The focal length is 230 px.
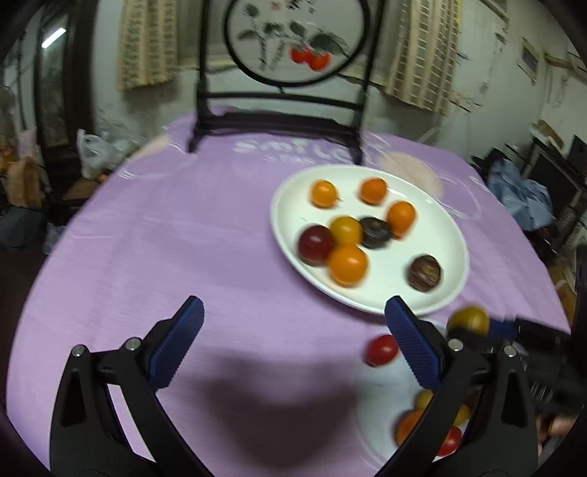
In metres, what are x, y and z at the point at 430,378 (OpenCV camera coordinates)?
(0.050, 0.054, 0.059)

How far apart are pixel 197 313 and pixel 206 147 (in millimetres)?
398

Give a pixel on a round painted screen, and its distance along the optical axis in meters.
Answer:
(290, 44), 0.321 meters

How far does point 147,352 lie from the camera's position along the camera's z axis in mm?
61

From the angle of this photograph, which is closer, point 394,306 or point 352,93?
point 394,306

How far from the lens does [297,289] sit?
21.4 cm

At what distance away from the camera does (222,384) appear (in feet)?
0.46

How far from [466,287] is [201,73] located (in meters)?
0.59

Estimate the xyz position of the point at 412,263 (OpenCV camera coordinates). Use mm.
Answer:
(129, 33, 219)

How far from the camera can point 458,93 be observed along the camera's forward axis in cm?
80.0

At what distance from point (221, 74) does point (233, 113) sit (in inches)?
26.35

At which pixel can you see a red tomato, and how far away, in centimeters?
(382, 349), 15.6 centimeters

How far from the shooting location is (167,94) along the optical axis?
0.87m

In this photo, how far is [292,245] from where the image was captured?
0.770 feet

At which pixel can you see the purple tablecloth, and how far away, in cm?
[165,239], 23.0 cm

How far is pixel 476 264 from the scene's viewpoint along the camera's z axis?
0.26 m

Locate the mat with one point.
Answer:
(244, 257)

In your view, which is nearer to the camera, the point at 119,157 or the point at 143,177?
the point at 143,177

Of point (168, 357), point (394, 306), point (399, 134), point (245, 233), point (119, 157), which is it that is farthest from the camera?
point (399, 134)

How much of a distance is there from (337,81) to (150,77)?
2.858 feet

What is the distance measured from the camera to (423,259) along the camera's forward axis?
0.715ft
